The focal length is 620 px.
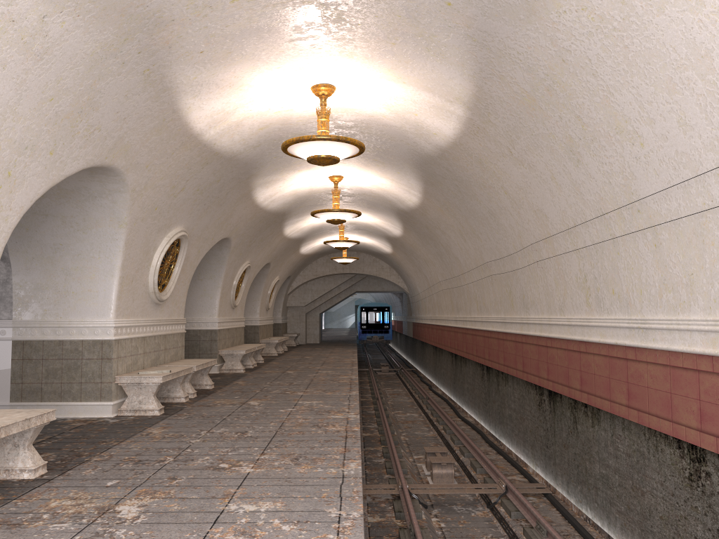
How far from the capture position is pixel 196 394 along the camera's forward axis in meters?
10.1

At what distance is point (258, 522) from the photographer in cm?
381

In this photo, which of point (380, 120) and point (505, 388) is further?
point (505, 388)

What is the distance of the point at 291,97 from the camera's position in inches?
304

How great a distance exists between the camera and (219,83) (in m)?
6.71

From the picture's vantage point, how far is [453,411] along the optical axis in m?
14.7

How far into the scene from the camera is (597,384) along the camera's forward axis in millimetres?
6444

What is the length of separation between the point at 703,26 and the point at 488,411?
9718mm

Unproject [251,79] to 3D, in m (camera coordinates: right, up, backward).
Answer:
(-1.20, 2.11, -6.92)

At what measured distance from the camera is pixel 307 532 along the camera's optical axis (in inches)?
143

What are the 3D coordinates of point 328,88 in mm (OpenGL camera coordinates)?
(-372, 2153, -7415)

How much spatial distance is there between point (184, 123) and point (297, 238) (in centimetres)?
1170

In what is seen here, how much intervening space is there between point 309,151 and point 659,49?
415 cm

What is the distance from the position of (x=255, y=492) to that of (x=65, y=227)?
484cm

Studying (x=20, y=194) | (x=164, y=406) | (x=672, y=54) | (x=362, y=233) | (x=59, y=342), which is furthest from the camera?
(x=362, y=233)

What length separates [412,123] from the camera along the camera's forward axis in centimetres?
823

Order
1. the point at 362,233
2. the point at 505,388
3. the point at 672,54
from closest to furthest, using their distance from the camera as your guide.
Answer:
the point at 672,54 < the point at 505,388 < the point at 362,233

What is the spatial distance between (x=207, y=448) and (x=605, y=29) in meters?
4.88

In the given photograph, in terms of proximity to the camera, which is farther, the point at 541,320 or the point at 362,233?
the point at 362,233

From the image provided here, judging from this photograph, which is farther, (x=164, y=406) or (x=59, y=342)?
(x=164, y=406)

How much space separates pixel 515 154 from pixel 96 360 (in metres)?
5.72

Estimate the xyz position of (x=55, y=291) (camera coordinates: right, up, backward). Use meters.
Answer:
(-3.90, -0.28, -7.97)

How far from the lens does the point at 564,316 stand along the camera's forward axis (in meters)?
7.37
